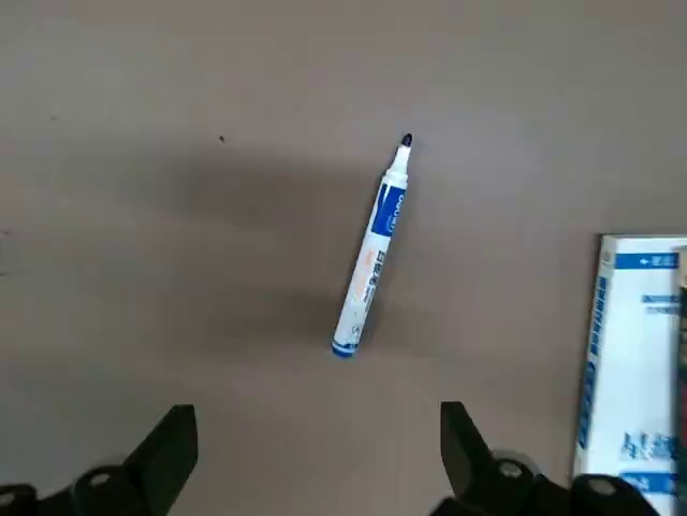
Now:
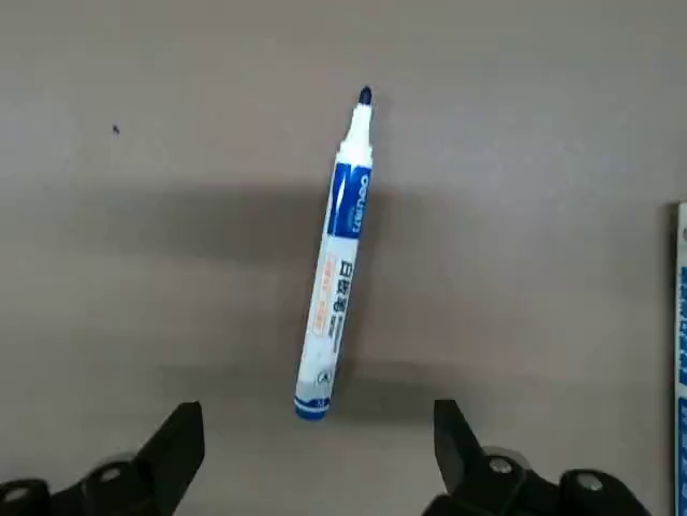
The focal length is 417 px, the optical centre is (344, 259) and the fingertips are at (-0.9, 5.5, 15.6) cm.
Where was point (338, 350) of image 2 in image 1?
[369, 309]
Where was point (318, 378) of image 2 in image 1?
[352, 330]
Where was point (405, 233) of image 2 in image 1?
[423, 236]
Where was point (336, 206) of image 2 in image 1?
[379, 214]
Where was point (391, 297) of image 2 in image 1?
[408, 278]
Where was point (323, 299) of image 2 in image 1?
[363, 275]
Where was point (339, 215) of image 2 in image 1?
[380, 220]
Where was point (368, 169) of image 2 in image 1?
[404, 190]
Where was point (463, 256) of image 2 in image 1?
[461, 256]
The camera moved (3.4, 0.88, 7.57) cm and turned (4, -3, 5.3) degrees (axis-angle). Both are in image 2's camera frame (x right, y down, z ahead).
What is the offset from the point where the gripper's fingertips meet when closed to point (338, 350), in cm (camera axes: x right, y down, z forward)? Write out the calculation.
Match in image 1: (369, 309)
Lens distortion: small
Without the rotation = (369, 309) rotated by (-4, 3, -5.3) degrees = (397, 336)
Parallax in x = 397 - 338 = 59 px
Pixels from centre = 397 - 344 = 53 px
Depth = (focal length * move right - pixels from centre * move ahead) / parallax = (417 * 3.4 - 53 * 7.57) / 59 = (1417.8 - 401.21) / 59 = 1016.59 / 59 = 17.2 cm
Right of the camera = (x - centre x) * depth / focal length = (338 - 344) * 17.2 / 417 = -0.2 cm
Down from the camera = (y - centre y) * depth / focal length = (350 - 259) * 17.2 / 417 = 3.8 cm
Offset = (right, down, depth) - fingertips = (-0.2, 3.8, 17.2) - (-0.9, 5.5, 15.6) = (0.7, -1.7, 1.6) cm
Between the fingers? no
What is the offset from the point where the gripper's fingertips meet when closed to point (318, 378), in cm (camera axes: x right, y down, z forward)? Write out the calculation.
Match in image 1: (352, 330)
Lens distortion: small
Without the rotation = (352, 330) rotated by (-4, 3, -5.3) degrees = (382, 358)
Parallax in x = 382 - 318 = 64 px
Pixels from centre = 382 - 344 = 38 px
Depth = (focal length * move right - pixels from centre * move ahead) / parallax = (417 * 3.4 - 38 * 7.57) / 64 = (1417.8 - 287.66) / 64 = 1130.14 / 64 = 17.7 cm
Right of the camera = (x - centre x) * depth / focal length = (318 - 344) * 17.7 / 417 = -1.1 cm
Down from the camera = (y - centre y) * depth / focal length = (378 - 259) * 17.7 / 417 = 5.1 cm
Offset = (right, down, depth) - fingertips = (-1.1, 5.1, 17.7) - (-0.9, 5.5, 15.6) = (-0.2, -0.4, 2.1) cm
Between the fingers? no
